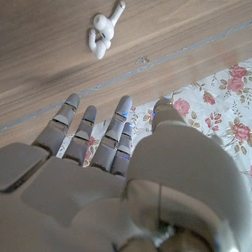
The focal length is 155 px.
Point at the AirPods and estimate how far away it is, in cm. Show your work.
Pixel: (103, 34)
Edge pixels: (93, 23), (114, 31)
Size in pixels = sqrt((114 - 93)**2 + (31 - 23)**2) = 22 px
Physical size ~ 2.3 cm
Depth = focal length * physical size / size in pixels = 155 * 2.3 / 22 = 16.2 cm
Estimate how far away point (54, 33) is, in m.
0.146
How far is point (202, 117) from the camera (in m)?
0.543
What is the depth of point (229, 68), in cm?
55.9
